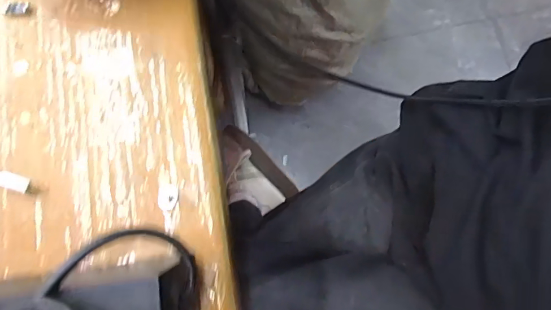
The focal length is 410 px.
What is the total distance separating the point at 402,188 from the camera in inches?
16.25

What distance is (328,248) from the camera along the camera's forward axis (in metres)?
0.418

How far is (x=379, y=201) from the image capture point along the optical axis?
43.4 cm

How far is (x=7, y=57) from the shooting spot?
0.272 m

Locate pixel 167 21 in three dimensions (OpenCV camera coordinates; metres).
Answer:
(-0.074, -0.091, 0.281)

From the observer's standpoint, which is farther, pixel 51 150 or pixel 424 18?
pixel 424 18

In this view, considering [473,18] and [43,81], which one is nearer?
[43,81]

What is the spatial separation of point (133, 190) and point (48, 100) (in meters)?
0.086

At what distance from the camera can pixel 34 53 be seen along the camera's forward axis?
27.3 cm

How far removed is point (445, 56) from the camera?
3.697 ft

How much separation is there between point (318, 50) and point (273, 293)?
0.621 metres

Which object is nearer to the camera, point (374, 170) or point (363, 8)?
point (374, 170)

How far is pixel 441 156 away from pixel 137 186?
0.292m

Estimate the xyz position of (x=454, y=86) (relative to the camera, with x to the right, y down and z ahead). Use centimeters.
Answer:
(19.1, -7.3, 43.6)

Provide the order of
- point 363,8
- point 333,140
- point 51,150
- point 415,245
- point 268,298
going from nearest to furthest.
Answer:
point 51,150 → point 268,298 → point 415,245 → point 363,8 → point 333,140

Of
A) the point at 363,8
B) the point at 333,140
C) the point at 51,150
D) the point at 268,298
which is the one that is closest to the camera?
the point at 51,150

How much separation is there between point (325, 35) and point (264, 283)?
1.983ft

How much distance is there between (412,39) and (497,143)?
85.3cm

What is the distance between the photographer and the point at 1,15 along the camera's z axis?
0.278 meters

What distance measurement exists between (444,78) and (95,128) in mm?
1032

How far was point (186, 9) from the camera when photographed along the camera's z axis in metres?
0.286

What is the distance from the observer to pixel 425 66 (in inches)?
43.86

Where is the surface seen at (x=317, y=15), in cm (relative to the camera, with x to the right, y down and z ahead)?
(8.1, -26.8, 78.8)
